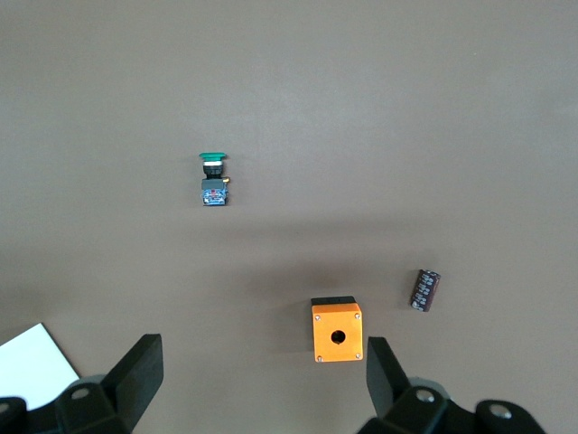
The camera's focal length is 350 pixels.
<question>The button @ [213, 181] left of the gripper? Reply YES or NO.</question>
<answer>YES</answer>
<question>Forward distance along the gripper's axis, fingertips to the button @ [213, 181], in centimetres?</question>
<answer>36.5</answer>
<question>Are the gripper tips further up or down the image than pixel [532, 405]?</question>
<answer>up</answer>
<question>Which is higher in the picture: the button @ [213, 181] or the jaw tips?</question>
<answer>the button @ [213, 181]</answer>
